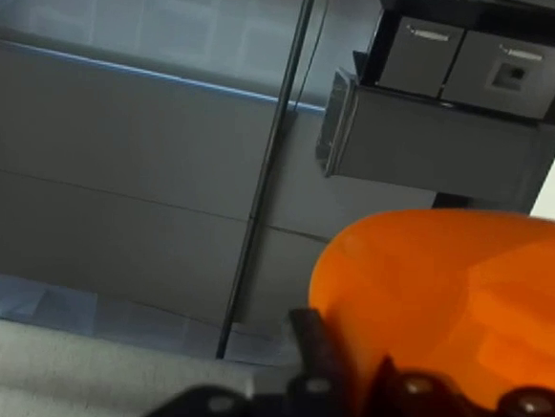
1. Of pixel (365, 71) and pixel (26, 232), which one is farther from the camera?
pixel (26, 232)
2. Tell me if pixel (416, 202) is nearer to the camera than 2 meters.
no
3. At what distance from the camera does pixel (164, 235) appear?
~3.06 meters
4. Would you say pixel (112, 212) sits under 1.3 meters away from the camera?
no
